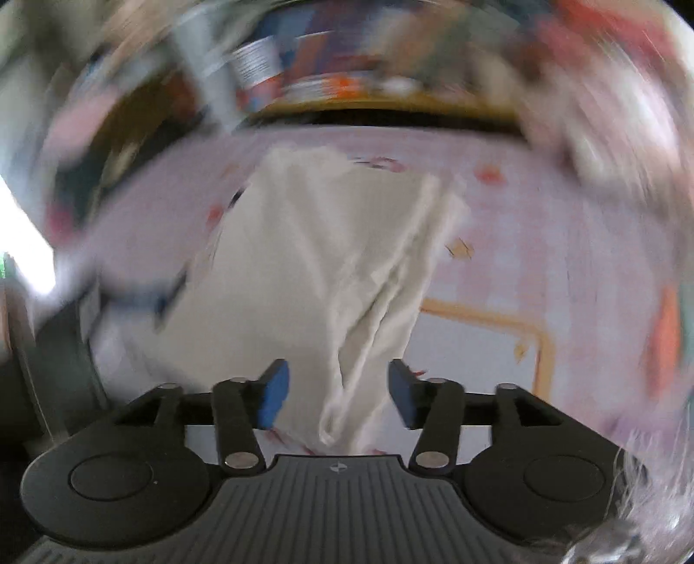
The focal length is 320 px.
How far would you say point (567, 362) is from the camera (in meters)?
0.197

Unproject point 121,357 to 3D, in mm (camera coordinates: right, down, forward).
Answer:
(-253, 81, 314)

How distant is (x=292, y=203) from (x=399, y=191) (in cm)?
12.3

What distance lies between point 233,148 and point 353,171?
33.6cm

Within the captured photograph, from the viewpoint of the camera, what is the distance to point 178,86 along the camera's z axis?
0.612 meters

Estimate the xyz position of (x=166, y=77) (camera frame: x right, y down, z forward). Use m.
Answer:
(-0.412, -0.517, 0.583)

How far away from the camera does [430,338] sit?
0.802 ft

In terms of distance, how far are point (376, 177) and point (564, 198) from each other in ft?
0.755

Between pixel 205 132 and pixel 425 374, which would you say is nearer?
pixel 425 374

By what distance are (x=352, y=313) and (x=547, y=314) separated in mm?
165

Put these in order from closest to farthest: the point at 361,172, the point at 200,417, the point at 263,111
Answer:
the point at 200,417
the point at 361,172
the point at 263,111

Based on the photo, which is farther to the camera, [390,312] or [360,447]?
[390,312]

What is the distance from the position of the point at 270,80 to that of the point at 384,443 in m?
0.658

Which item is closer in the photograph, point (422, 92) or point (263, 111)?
point (422, 92)

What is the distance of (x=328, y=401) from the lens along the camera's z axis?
0.233 m

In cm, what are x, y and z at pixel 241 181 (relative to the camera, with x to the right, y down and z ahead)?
(-15.0, -17.1, 48.2)

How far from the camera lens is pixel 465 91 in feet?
1.399

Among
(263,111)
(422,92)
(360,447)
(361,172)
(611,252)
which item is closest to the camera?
(360,447)

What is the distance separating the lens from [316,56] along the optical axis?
504 millimetres

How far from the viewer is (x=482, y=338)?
23.2cm

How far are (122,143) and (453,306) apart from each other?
0.819 meters

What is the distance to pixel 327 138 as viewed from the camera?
0.502 metres

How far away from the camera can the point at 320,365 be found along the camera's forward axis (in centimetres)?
24.8
